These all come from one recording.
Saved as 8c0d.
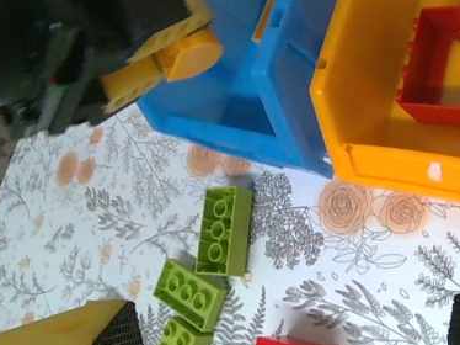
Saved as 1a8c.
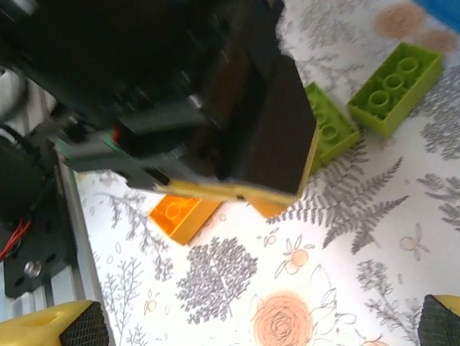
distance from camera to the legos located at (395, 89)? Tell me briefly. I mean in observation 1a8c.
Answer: The camera is 251mm from the legos located at (395, 89).
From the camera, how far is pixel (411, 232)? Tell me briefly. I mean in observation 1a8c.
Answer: It's about 223mm away.
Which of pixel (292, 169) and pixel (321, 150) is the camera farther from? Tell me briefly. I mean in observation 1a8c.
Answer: Pixel (321, 150), it's more distant.
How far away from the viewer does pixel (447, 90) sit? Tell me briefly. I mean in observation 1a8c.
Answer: 255mm.
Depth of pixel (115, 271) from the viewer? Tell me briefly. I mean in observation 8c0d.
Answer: Around 461mm.
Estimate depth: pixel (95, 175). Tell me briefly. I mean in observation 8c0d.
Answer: Close to 525mm.
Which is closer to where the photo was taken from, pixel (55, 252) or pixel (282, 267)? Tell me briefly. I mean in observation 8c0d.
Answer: Pixel (282, 267) is closer.
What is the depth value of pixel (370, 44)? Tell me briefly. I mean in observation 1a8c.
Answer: 306mm.
